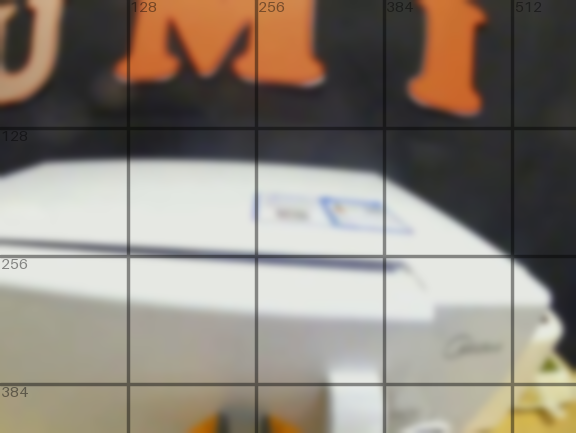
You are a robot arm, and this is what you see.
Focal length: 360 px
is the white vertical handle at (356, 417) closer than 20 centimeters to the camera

yes

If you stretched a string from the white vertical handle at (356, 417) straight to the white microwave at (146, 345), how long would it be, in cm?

Looks like 8.4 centimeters.

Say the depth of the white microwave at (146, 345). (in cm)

I'd estimate 11.8 centimeters.

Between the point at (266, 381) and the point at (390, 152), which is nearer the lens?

The point at (266, 381) is closest.

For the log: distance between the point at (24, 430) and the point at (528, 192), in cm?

86.0 centimeters or so.

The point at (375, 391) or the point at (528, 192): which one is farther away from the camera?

The point at (528, 192), I'd say.

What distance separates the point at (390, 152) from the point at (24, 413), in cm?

Estimated: 63.7 centimeters.

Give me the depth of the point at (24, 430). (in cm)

Close to 14.5 centimeters.

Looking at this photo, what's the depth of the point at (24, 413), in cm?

Roughly 13.8 centimeters from the viewpoint.

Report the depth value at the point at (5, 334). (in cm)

Close to 11.6 centimeters.

